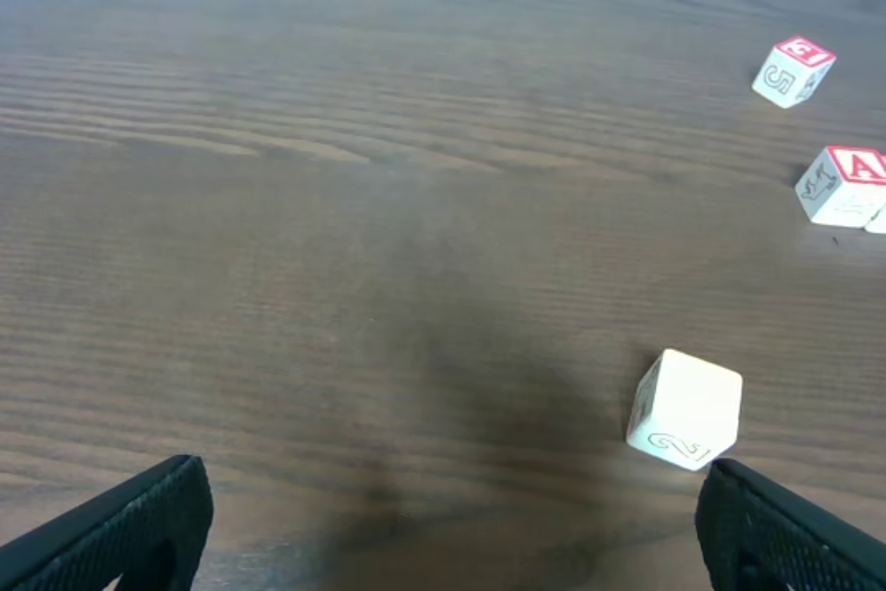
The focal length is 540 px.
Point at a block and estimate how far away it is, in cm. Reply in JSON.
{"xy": [688, 393], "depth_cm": 18.9}
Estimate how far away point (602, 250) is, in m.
0.268
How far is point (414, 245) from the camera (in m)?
0.260
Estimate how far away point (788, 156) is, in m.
0.324
